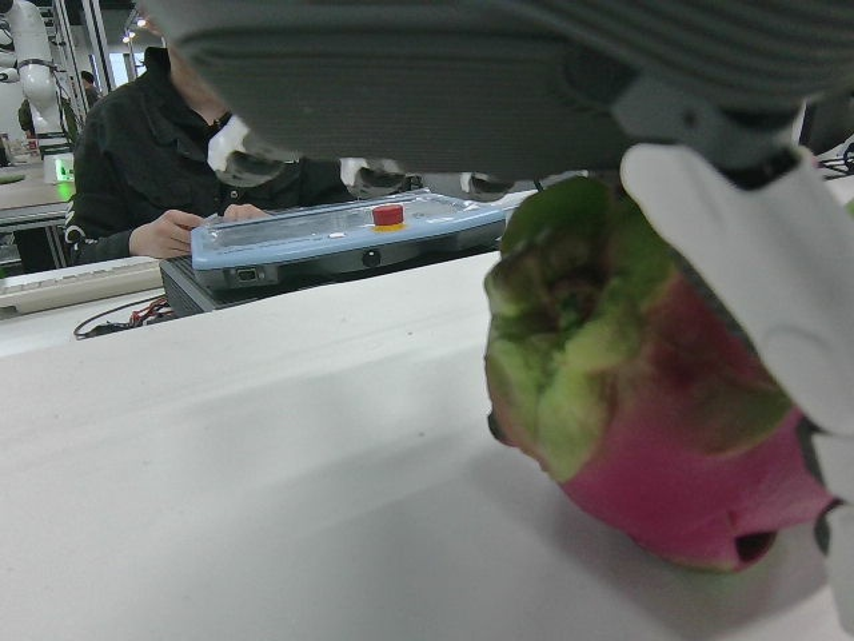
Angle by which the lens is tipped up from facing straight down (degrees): 70 deg
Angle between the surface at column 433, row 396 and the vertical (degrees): 90 deg
